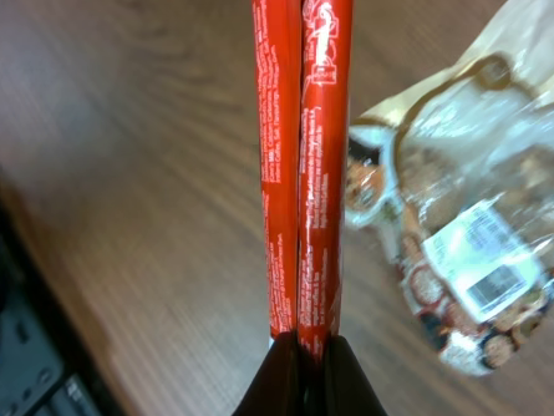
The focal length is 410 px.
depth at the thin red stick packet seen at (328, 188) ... 8 centimetres
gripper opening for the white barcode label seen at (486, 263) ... 4 centimetres
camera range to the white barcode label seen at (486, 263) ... 19 centimetres
